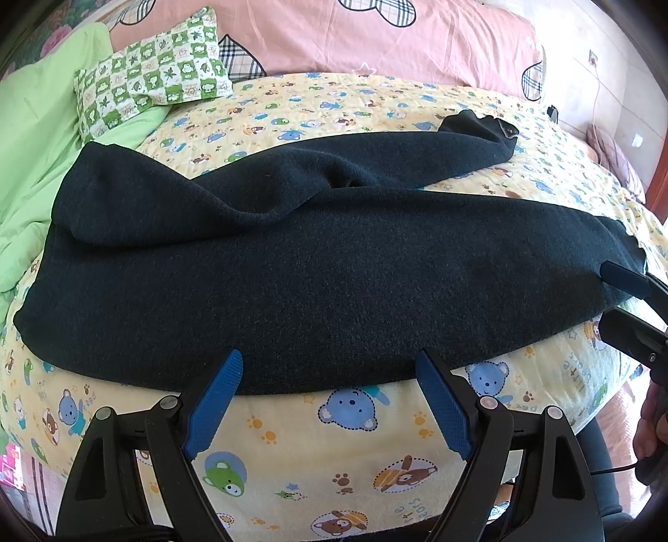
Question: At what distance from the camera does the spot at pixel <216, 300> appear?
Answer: Its depth is about 5.3 in.

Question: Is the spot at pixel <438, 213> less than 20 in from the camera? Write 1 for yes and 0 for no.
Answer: 1

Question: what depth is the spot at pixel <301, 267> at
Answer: Around 5.9 in.

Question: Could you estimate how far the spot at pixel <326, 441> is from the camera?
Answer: The spot at pixel <326, 441> sits about 4.1 in away.

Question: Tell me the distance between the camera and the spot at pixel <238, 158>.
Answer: Looks like 10.6 in.

